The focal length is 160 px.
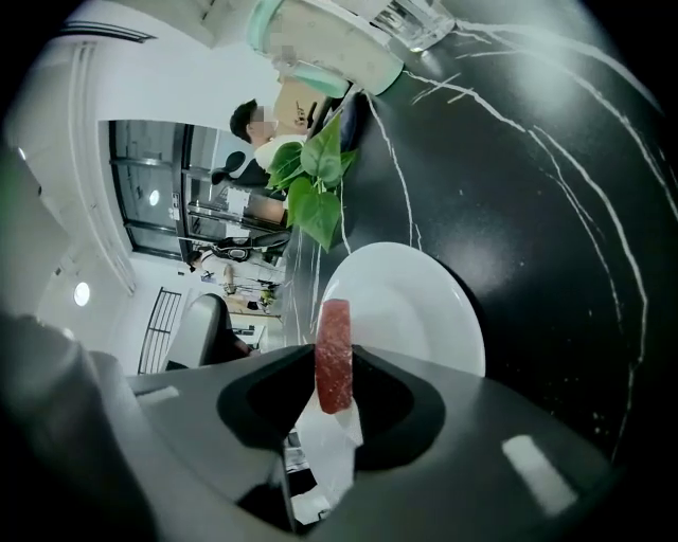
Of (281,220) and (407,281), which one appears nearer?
(407,281)

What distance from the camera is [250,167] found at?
33.02 inches

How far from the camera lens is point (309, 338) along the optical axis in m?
0.22

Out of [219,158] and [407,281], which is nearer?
[407,281]

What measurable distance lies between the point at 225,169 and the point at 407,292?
105.2 cm

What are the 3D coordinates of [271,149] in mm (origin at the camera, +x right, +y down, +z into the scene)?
(-347, -637, 699)

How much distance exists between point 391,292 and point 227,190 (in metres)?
3.69

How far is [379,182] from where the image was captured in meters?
0.14

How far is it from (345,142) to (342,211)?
0.11 metres

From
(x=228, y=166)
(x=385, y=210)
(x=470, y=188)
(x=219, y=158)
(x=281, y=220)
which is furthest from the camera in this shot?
(x=281, y=220)

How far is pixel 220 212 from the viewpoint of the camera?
290.8 centimetres

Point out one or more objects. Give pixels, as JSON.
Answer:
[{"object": "clear vessel", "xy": [327, 43]}, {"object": "plate", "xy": [423, 306]}, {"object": "leaves", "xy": [318, 181]}, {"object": "meat", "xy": [333, 356]}]

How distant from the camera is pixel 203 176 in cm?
224.9

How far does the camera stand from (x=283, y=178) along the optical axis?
0.31 m

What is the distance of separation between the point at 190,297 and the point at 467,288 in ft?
20.00

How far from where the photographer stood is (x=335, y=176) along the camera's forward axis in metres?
0.19

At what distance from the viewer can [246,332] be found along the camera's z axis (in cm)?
704.7

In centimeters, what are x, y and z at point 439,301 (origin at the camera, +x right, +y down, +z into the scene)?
(5.5, 1.7, 7.6)
